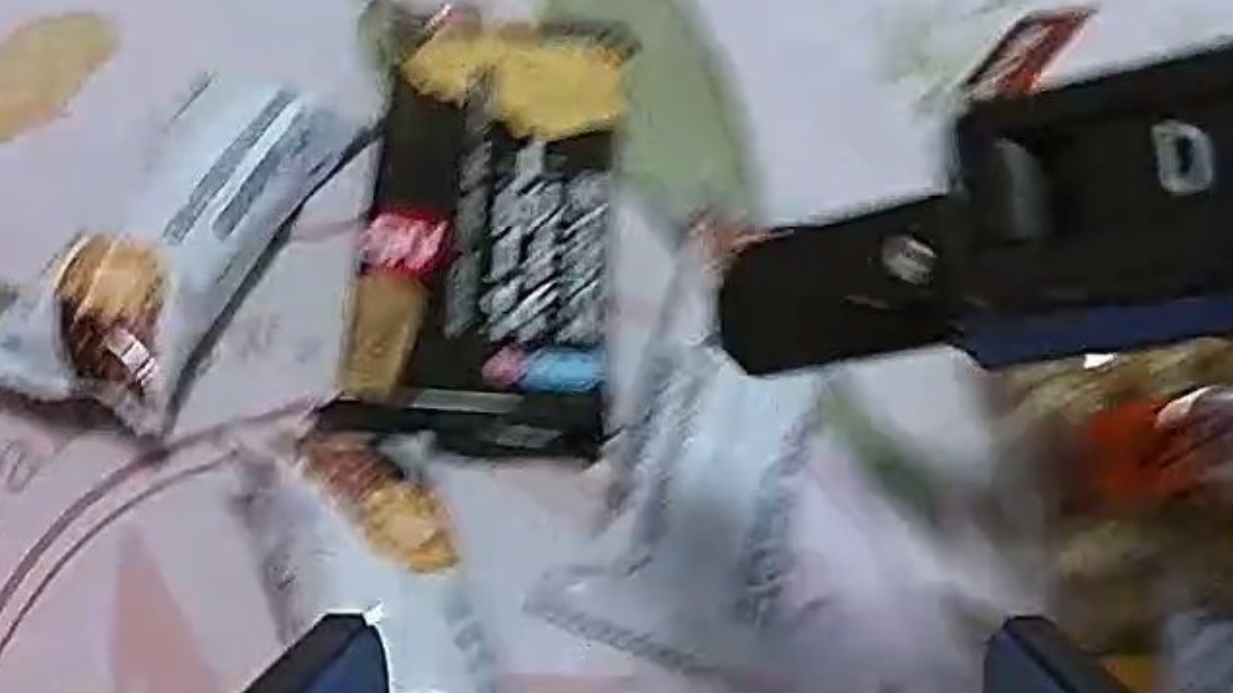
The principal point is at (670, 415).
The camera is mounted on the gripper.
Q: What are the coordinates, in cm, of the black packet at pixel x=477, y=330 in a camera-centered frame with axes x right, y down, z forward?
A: (-3.8, 0.5, 28.3)
